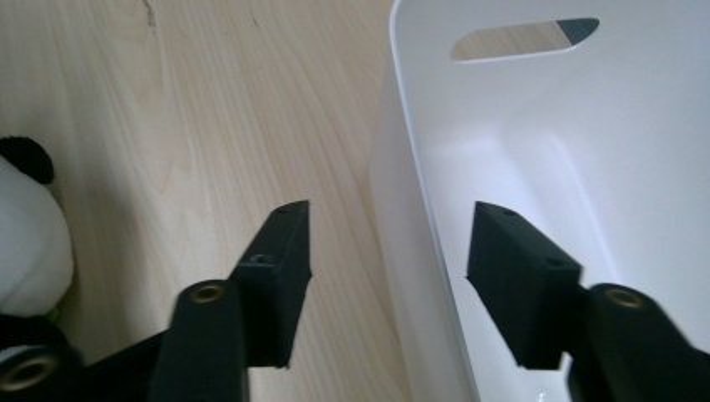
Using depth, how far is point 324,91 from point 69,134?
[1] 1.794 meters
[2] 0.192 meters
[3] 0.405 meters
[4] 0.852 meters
2
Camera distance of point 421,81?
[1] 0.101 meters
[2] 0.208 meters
2
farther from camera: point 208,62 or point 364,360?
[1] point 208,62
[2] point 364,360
1
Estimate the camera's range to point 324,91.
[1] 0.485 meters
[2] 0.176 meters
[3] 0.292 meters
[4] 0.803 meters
3
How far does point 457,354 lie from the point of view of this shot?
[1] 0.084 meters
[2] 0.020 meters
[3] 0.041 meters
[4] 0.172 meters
1
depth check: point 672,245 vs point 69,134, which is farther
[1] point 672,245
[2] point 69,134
2
